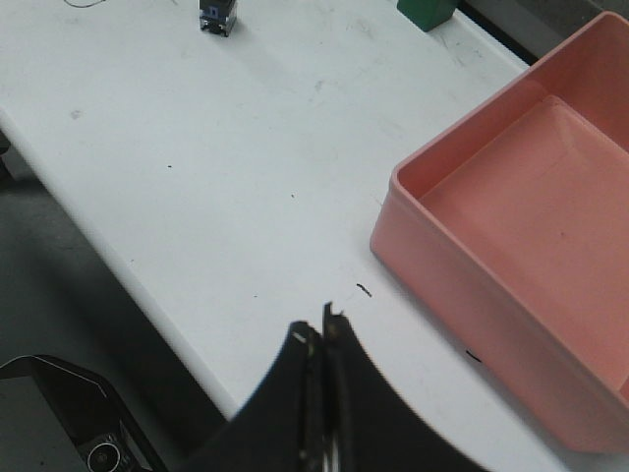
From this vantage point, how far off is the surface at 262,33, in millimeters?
504 millimeters
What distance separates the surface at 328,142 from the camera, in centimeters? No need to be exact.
45 centimeters
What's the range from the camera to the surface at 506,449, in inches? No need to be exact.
14 inches
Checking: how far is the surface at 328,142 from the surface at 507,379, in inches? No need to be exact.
10 inches
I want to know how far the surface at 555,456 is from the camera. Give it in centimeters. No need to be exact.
35 centimeters
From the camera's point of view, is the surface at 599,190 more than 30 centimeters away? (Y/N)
Y
